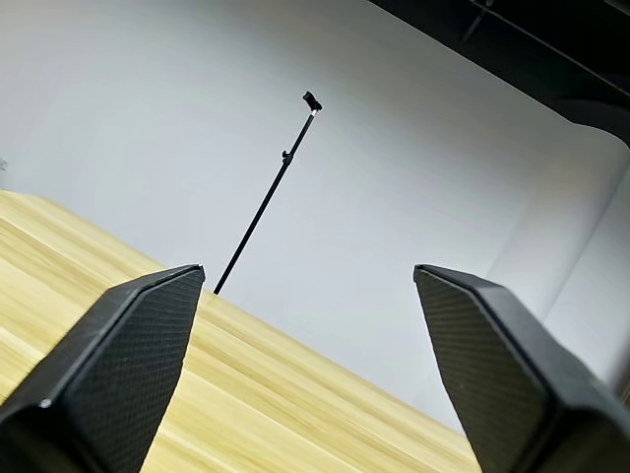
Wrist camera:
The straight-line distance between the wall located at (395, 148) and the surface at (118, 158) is one hundred forty-two centimetres.
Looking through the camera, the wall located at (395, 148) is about one hundred fifty-two centimetres away.
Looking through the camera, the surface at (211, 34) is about one hundred forty-nine centimetres away.
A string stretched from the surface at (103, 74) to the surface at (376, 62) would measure one hundred thirty-eight centimetres.
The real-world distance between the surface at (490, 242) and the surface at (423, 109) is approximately seventy-six centimetres.
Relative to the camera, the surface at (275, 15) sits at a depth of one hundred forty-nine centimetres.
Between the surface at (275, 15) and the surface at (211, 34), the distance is thirty-three centimetres.
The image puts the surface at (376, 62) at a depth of one hundred fifty centimetres.
